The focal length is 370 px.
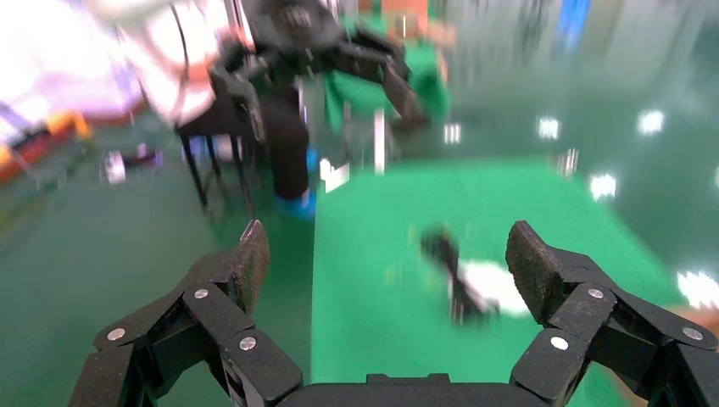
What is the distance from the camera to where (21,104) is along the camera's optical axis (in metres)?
2.446

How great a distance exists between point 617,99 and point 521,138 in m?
0.961

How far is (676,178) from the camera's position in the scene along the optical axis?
6.280 feet

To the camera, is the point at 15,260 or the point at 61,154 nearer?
the point at 15,260

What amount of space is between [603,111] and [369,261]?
2.602 meters

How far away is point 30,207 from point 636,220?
314.0 centimetres

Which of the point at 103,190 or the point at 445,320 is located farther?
the point at 103,190

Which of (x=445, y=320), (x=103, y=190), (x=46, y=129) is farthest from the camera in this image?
(x=46, y=129)

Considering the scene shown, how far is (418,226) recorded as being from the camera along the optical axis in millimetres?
728

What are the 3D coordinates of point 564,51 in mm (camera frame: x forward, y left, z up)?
(3365, -1857, 1436)

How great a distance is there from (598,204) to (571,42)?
11.346ft

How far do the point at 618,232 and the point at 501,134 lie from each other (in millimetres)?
1810

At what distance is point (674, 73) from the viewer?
2936mm

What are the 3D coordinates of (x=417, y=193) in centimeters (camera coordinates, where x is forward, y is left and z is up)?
(81.4, -12.2, 3.1)

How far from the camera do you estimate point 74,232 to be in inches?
73.09

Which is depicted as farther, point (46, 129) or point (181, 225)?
point (46, 129)

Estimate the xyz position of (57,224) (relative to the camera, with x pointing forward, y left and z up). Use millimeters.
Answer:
(1918, 1596, -87)

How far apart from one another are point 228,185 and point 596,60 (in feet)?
10.656

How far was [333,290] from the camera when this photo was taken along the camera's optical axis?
61.1 centimetres

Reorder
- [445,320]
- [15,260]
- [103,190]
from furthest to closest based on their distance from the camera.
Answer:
[103,190] > [15,260] > [445,320]

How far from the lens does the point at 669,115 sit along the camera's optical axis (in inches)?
95.70

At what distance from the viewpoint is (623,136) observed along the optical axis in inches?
89.46

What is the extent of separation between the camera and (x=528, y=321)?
55.0 cm
